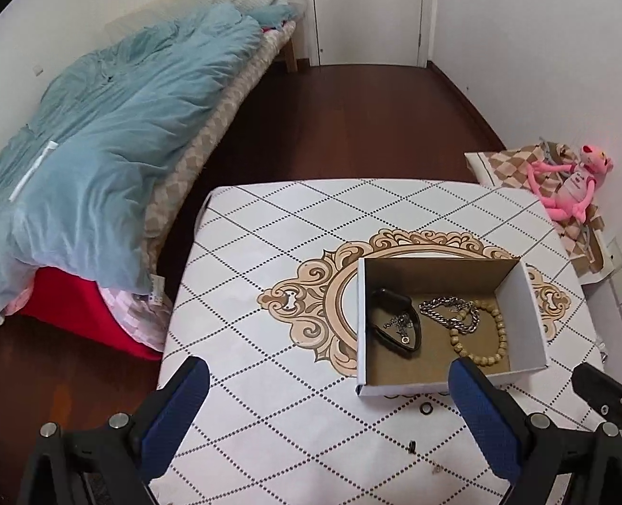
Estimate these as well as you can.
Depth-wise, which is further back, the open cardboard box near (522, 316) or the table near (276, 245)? the table
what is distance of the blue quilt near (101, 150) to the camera 33.9 centimetres
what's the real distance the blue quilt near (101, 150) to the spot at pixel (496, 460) 51.6 centimetres
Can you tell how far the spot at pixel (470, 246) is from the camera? 34.6 centimetres
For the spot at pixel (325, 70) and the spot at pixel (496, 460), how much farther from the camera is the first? 182.5 centimetres
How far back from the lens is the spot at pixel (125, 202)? 35.7 centimetres
